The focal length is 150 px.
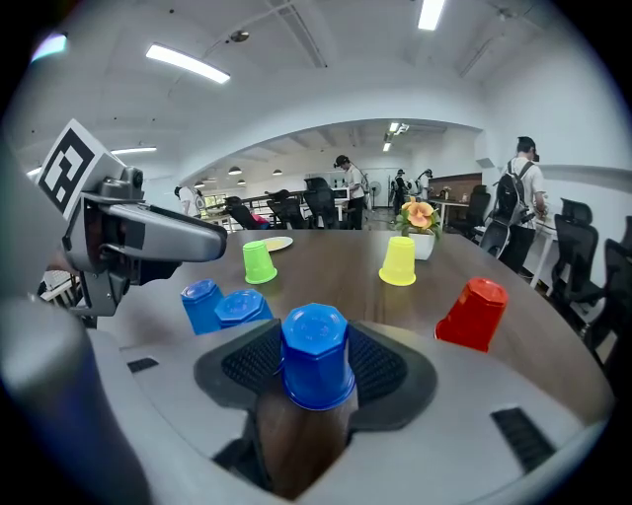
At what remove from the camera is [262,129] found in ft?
7.96

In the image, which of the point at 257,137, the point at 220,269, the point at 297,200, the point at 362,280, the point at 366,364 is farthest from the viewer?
the point at 257,137

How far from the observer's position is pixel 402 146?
3965mm

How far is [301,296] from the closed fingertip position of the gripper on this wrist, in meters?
0.15

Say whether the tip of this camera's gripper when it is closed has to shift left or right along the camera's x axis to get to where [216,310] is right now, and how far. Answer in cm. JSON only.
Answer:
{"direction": "left", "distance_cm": 8.6}

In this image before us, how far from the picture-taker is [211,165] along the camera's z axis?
321.3 centimetres

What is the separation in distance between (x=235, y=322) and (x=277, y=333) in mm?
46

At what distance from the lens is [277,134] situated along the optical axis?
2.39 metres

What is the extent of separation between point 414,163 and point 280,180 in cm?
448.9

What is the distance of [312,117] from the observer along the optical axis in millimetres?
2112

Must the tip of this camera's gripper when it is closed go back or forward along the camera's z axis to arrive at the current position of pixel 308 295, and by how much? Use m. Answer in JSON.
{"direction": "forward", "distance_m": 0.150}

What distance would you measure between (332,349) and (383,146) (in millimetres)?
5827

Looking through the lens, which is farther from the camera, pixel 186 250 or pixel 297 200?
pixel 297 200

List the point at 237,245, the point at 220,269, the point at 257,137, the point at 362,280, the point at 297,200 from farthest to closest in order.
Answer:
the point at 257,137, the point at 297,200, the point at 237,245, the point at 220,269, the point at 362,280

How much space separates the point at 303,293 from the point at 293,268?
0.345ft

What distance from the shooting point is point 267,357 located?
7.6 centimetres

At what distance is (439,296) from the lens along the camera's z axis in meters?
0.21

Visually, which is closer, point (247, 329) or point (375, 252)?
point (247, 329)

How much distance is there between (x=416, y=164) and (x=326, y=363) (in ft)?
19.34

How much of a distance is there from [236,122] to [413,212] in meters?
4.03

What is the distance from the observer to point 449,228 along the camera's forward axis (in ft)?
9.50

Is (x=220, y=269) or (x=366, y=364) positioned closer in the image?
(x=366, y=364)

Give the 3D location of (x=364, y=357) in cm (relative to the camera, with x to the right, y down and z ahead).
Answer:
(2.8, 6.2, 7.3)

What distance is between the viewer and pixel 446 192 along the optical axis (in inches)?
117.83

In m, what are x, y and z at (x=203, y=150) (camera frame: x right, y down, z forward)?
(-3.022, -2.667, 2.967)

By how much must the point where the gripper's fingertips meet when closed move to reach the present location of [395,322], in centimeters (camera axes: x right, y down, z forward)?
(11.5, 4.6, 7.3)

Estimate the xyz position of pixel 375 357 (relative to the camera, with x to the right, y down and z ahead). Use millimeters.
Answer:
(30, 56, 65)
